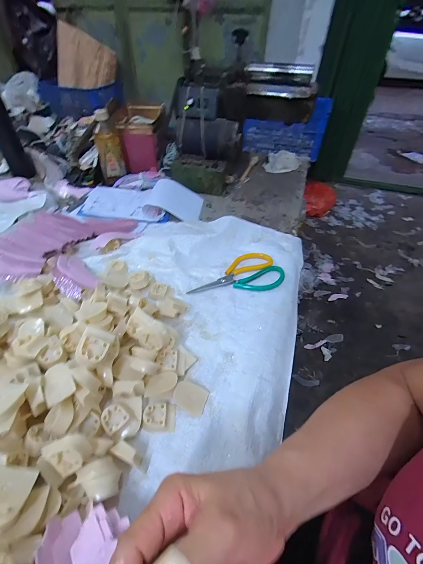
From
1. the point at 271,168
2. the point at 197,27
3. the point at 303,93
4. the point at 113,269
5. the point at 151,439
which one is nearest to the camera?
the point at 151,439

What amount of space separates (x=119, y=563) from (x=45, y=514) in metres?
0.167

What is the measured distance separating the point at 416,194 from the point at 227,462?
279.4 centimetres

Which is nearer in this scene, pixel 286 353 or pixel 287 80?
pixel 286 353

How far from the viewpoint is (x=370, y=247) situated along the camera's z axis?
1.830 m

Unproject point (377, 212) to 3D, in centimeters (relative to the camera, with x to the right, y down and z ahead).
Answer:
(126.9, -51.4, 218.4)

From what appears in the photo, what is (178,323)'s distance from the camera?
469 mm

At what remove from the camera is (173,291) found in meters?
0.520

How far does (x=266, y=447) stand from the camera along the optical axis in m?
0.331

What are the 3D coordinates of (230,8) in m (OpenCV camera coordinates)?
(0.106, -1.525, 1.685)

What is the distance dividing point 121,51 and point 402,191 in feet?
8.015

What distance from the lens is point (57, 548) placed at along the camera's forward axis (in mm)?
211

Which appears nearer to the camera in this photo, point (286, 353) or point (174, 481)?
point (174, 481)

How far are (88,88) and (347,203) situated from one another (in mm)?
2149

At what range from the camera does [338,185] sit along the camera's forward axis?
2.311m

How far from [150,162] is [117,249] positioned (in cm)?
38.6

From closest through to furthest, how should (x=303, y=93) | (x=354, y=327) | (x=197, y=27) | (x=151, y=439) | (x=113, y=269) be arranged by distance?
(x=151, y=439), (x=113, y=269), (x=303, y=93), (x=354, y=327), (x=197, y=27)

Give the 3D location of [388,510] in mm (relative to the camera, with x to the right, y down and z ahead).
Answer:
(125, 162, 184)

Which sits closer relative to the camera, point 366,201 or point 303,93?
point 303,93

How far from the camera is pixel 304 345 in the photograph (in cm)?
125.6

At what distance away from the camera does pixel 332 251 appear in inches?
70.81

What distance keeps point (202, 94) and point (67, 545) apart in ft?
2.723

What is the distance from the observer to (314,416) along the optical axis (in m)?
0.240
